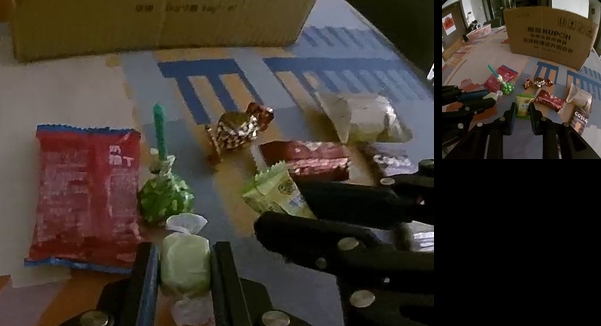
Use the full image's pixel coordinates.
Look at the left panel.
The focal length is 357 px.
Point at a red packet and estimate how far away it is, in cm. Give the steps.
Pixel: (87, 200)
Edge pixels: (38, 192), (137, 199)
Apparent size = √((137 - 38)² + (199 - 192)²) = 99 px
Physical size ≈ 4.5 cm
Distance = focal length × physical size / apparent size = 357 × 4.5 / 99 = 16.2 cm
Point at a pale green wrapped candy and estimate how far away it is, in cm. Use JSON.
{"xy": [185, 270], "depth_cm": 11.9}
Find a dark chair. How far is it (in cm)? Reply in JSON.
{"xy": [397, 0], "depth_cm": 60.0}
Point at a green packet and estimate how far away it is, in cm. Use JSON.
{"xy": [275, 186], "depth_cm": 15.9}
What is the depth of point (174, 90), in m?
0.232
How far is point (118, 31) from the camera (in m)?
0.230
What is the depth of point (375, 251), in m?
0.100
